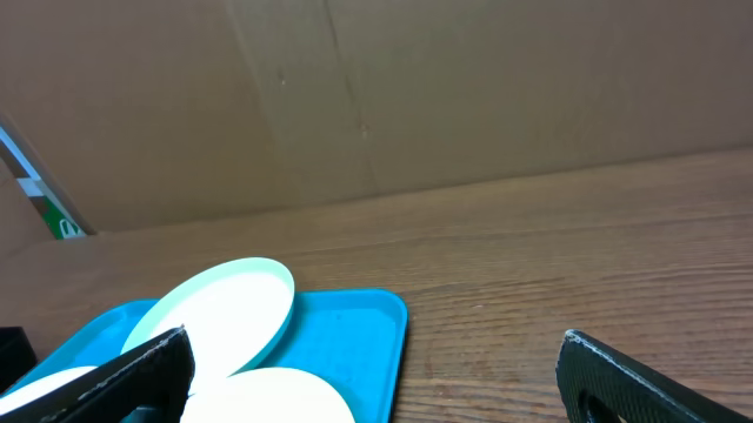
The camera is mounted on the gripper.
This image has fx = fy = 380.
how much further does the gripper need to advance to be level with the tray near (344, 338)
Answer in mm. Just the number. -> 209
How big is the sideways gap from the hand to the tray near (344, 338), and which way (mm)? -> left by 29
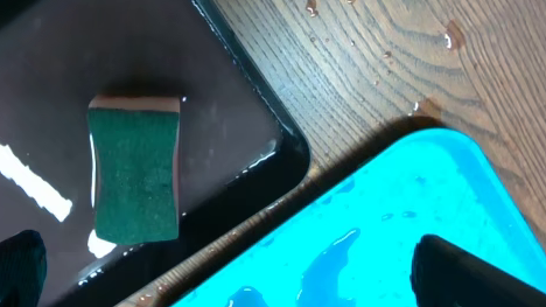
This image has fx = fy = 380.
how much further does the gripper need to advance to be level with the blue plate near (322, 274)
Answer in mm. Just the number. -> 147
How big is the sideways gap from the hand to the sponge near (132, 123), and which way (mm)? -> left by 56
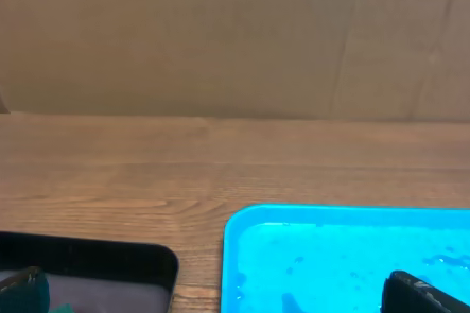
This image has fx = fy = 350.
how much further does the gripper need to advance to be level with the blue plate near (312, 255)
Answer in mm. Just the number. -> 186
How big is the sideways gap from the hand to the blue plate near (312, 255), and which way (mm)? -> right by 93
